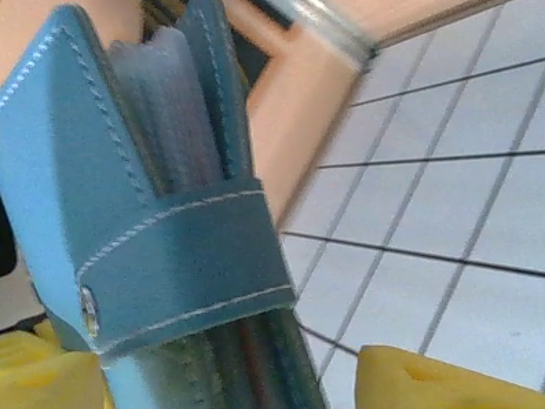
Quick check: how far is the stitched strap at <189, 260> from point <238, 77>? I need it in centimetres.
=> 3.6
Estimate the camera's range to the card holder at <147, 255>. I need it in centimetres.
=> 8.7
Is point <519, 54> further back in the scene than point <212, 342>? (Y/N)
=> Y
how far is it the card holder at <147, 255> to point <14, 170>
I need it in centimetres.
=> 5.1
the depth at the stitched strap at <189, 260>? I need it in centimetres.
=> 8.4
